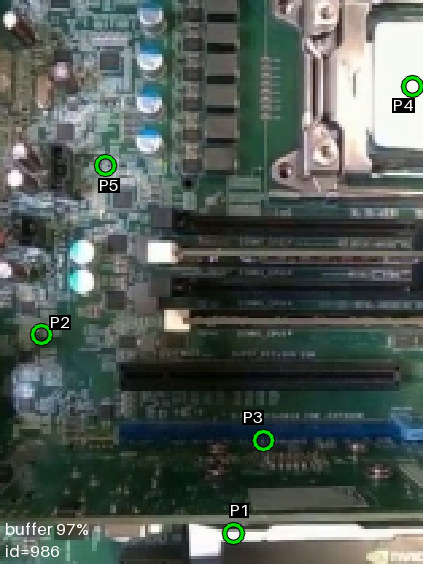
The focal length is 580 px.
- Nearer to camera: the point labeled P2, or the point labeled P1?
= point labeled P1
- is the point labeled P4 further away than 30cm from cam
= no
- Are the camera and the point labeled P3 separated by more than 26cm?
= no
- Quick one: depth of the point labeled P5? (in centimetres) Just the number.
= 19.5
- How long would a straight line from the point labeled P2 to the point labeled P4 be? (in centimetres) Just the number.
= 14.6
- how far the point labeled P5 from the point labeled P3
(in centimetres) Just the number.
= 10.3
